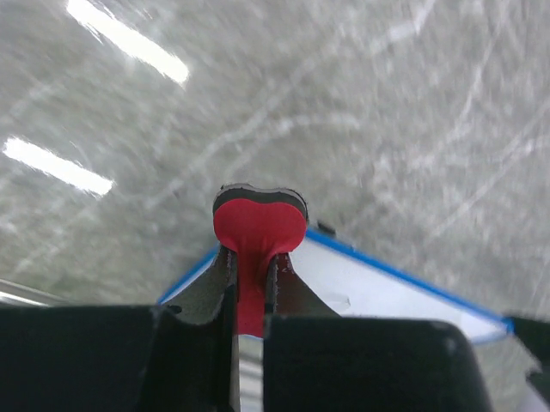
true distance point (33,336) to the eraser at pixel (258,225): 91 mm
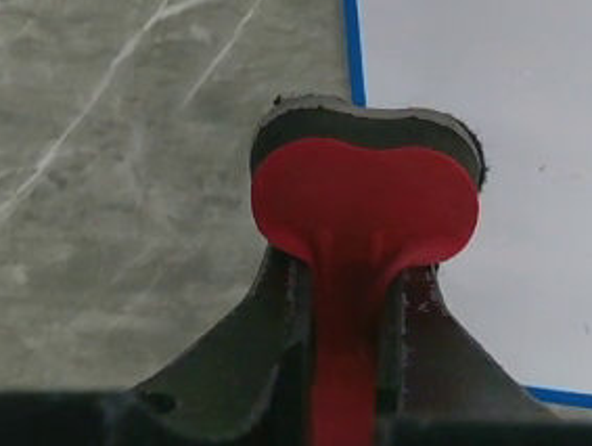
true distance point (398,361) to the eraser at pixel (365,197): 36 mm
